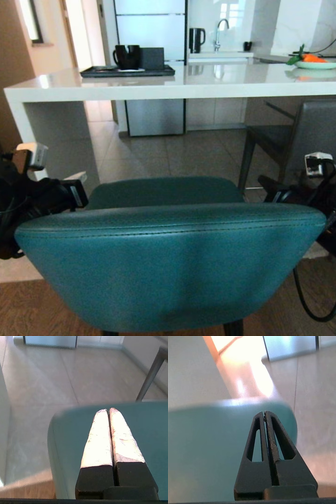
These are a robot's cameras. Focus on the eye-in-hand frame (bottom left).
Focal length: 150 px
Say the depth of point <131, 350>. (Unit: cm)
205.0 cm

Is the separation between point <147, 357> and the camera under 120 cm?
No

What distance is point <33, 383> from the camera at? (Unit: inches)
55.7 in

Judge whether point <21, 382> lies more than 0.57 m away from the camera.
Yes

